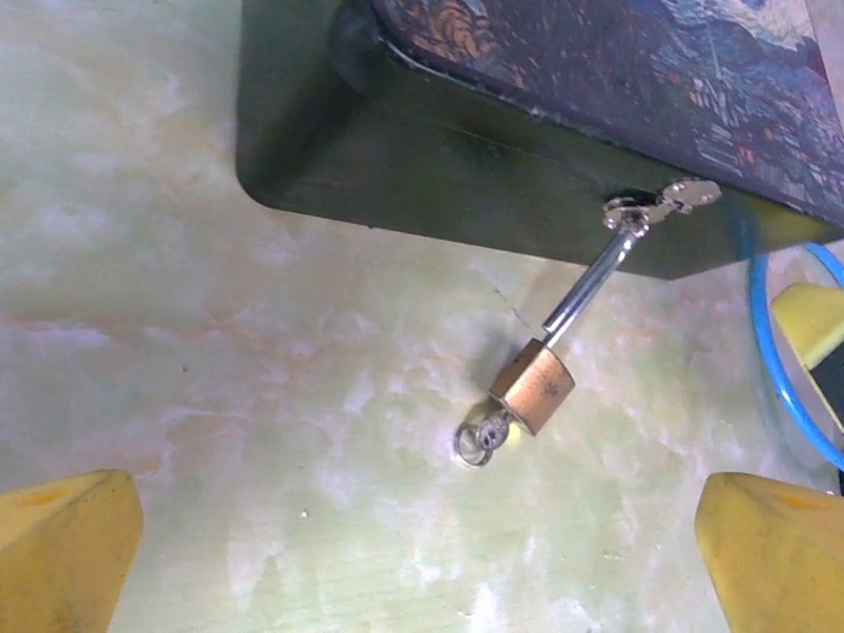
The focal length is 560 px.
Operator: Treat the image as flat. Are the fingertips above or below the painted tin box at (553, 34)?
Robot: below
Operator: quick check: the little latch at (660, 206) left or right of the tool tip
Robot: right
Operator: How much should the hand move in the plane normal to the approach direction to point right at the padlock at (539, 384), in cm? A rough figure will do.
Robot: 4 centimeters to the right, 5 centimeters down
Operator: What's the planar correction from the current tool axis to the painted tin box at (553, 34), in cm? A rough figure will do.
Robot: 3 centimeters to the right, 6 centimeters up
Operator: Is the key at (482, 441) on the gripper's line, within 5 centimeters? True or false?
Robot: false
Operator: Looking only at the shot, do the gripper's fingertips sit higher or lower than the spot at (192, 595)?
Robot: higher
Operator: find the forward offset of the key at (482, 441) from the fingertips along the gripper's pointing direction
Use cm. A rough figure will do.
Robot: 8 centimeters
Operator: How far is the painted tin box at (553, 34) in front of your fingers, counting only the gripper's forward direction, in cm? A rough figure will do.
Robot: 9 centimeters
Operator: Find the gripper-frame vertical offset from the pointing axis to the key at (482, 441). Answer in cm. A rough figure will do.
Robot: 8 centimeters down
